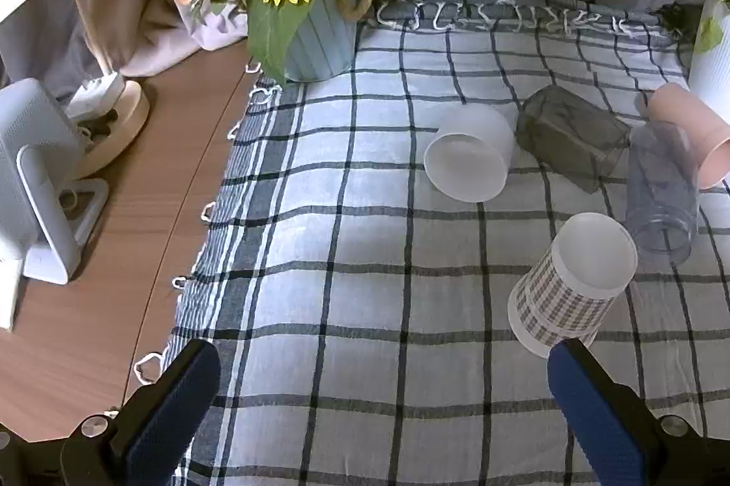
Sliding the pink cup at column 695, row 132 straight sideways out of the frame, which way is the longer trip, left or right?
Answer:
left
Which of the sunflower vase or the pink cup at column 695, row 132 would come nearer the other if slid leftward in the camera's view?
Answer:
the pink cup
Which direction of camera yaw, left or right, would take the plaid paper cup at column 575, row 282 farther from the middle of the image?
Answer:
left
Would it be a mistake to describe the sunflower vase as being to the left of the white cup at column 470, row 161 in this photo?
Answer:
no
